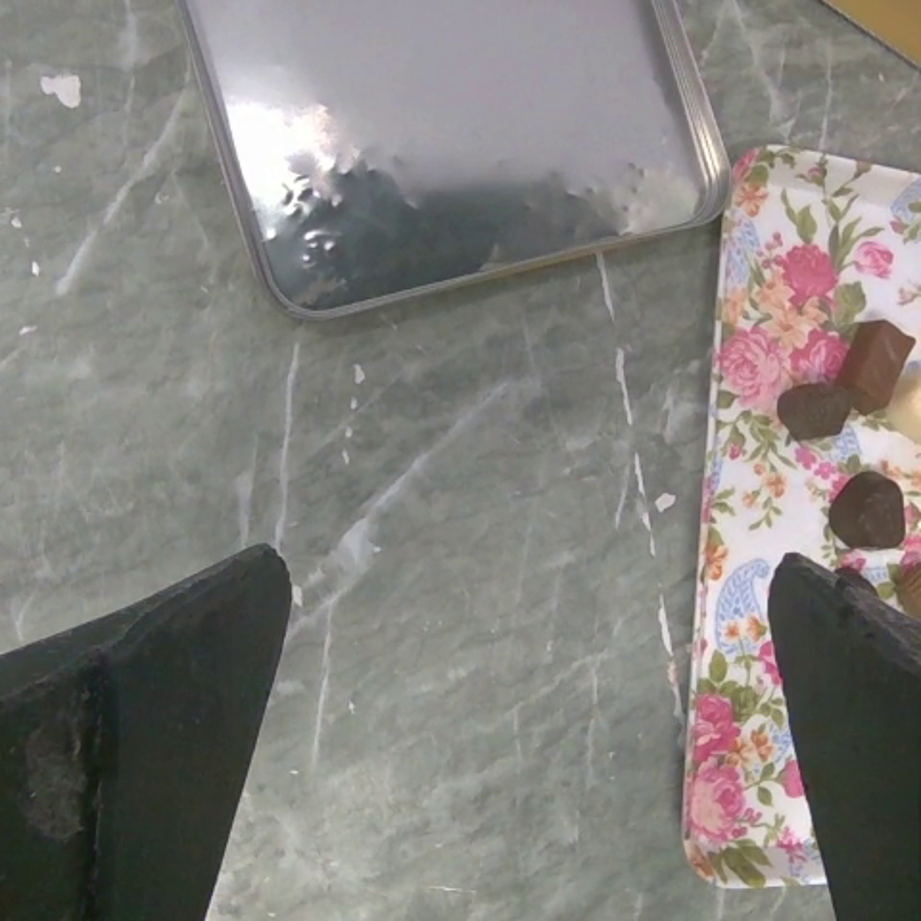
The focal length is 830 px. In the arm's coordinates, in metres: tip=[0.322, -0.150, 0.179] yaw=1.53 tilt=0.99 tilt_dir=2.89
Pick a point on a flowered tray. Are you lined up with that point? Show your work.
Flowered tray: pixel (745, 770)
Where the gripper would land if lowered vertically: (403, 541)
Offset right in the picture ≈ 0.141 m
Offset up in the picture ≈ -0.092 m
Picture right, in the arm's axes = (cos(yaw), sin(yaw)) = (cos(1.53), sin(1.53)) = (0.041, 0.999)
Picture up, in the arm's axes = (-sin(yaw), cos(yaw)) = (-0.999, 0.041)
Move = offset right · picture right + offset up · picture up = 0.141 · (0.041, 0.999) + (-0.092) · (-0.999, 0.041) = (0.098, 0.137) m
New position = tip + move = (0.322, -0.150) + (0.098, 0.137) = (0.420, -0.013) m
Length of the move = √(0.098² + 0.137²) = 0.168 m
Lined up (within 0.02 m)? 0.168 ≥ 0.02, so no
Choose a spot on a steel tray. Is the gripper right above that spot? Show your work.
Steel tray: pixel (455, 135)
Where the gripper would land if lowered vertically: (403, 541)
Offset right in the picture ≈ 0.015 m
Offset up in the picture ≈ 0.153 m
Picture right, in the arm's axes = (cos(yaw), sin(yaw)) = (cos(1.53), sin(1.53)) = (0.041, 0.999)
Picture up, in the arm's axes = (-sin(yaw), cos(yaw)) = (-0.999, 0.041)
Move = offset right · picture right + offset up · picture up = 0.015 · (0.041, 0.999) + 0.153 · (-0.999, 0.041) = (-0.152, 0.021) m
New position = tip + move = (0.322, -0.150) + (-0.152, 0.021) = (0.170, -0.129) m
Length of the move = √((-0.152)² + 0.021²) = 0.153 m
Lined up (within 0.02 m)? 0.153 ≥ 0.02, so no
